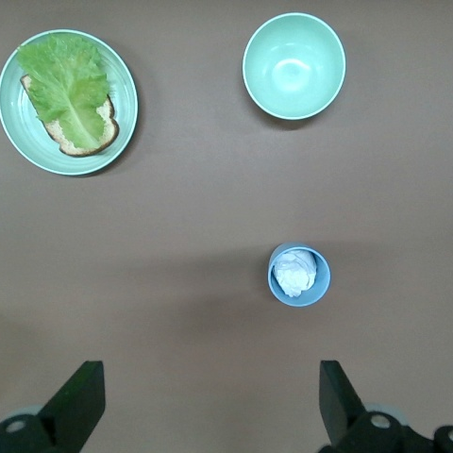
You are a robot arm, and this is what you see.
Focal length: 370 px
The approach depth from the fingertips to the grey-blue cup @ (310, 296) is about 32.3 cm.
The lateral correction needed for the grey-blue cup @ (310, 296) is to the right.
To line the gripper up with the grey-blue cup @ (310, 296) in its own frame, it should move 10.9 cm right and 5.5 cm down.
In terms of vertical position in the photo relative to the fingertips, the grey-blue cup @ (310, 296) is further up.
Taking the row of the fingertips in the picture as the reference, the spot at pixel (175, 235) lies above it.
